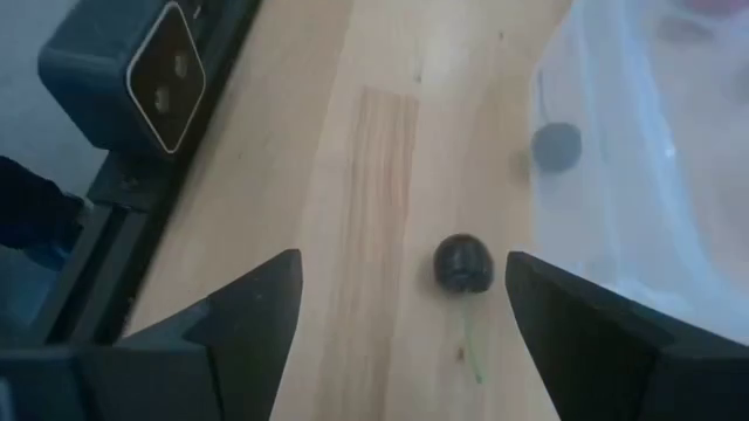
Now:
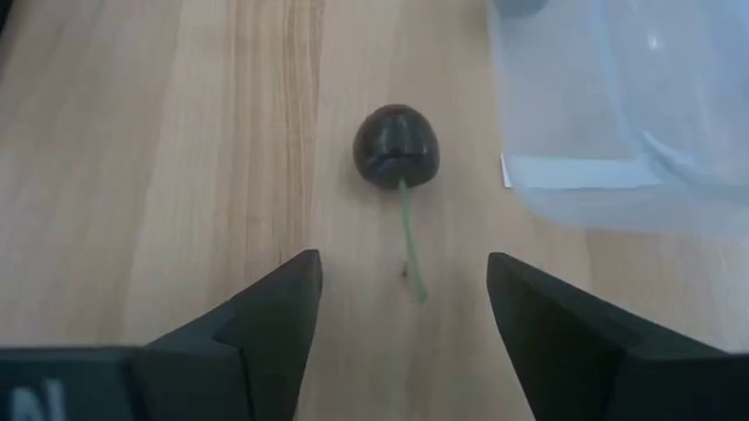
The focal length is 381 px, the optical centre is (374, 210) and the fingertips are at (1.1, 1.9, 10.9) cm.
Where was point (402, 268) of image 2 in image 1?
[458, 351]
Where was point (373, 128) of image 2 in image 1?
[449, 249]
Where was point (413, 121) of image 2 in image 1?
[477, 248]
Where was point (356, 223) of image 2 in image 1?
[428, 314]
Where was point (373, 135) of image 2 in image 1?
[449, 254]
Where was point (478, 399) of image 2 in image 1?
out of view
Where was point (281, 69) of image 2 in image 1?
[382, 191]
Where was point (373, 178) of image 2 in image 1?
[445, 284]
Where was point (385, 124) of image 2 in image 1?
[457, 248]
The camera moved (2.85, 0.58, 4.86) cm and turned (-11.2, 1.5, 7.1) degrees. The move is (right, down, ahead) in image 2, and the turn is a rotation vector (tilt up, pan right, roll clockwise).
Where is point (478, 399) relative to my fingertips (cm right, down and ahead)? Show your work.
In image 1: out of view, so can't triangulate
Depth by eye ≈ 10.1 cm
Right of the camera = (x - centre x) · depth / focal length = (478 - 374) · 10.1 / 381 = 2.8 cm
Down from the camera = (y - centre y) · depth / focal length = (399 - 210) · 10.1 / 381 = 5.0 cm
Offset = (right, down, depth) - fingertips = (2.8, 5.0, 10.1) - (1.1, 1.9, 10.9) = (1.7, 3.1, -0.8) cm
Between the fingers? no
